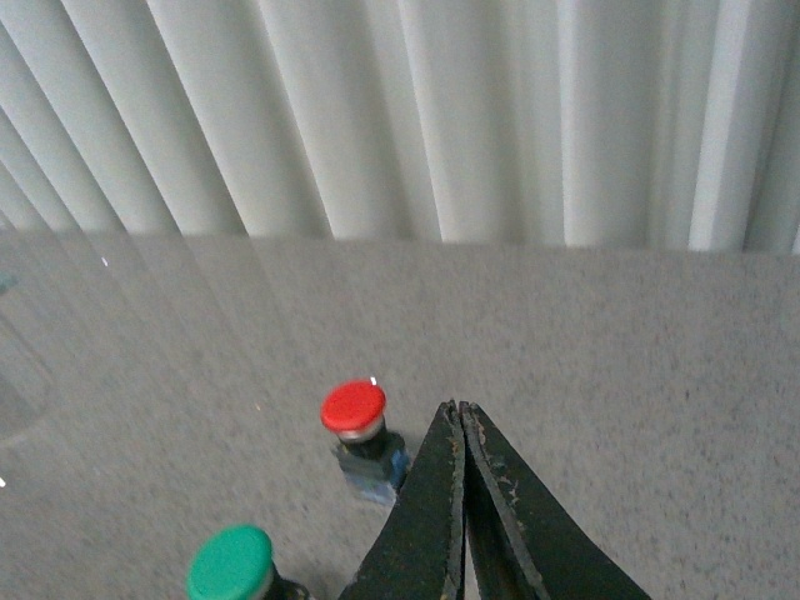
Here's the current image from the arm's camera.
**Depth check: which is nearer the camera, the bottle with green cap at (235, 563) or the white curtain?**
the bottle with green cap

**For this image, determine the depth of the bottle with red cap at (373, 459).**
29.3 centimetres

